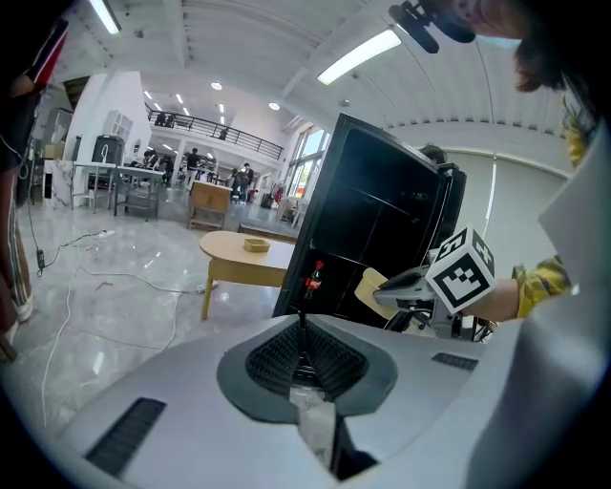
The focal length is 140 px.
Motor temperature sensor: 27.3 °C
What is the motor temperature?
The motor temperature is 27.3 °C.

Distance of the point at 231,286 from the lens (cm)?
110.5 centimeters

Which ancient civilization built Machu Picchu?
The Inca

The point at 214,223 is less than 300 centimeters from camera, true? Write 1 for yes and 0 for no.
1

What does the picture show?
A fisheye view from a gripper in a large bright indoor space, facing a tilted black shelf-like unit, a light wooden table and another device with a black-and-white marker cube.

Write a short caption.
Gripper's view of a bright workshop

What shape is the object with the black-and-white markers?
It is a cube.

Depth check: is the point at 396,324 in front of the container located at 374,287 from the camera's point of view? Write 1 for yes and 0 for no.
0

dist the container located at 374,287 to the point at 389,359 (cm)?
23.5 centimeters

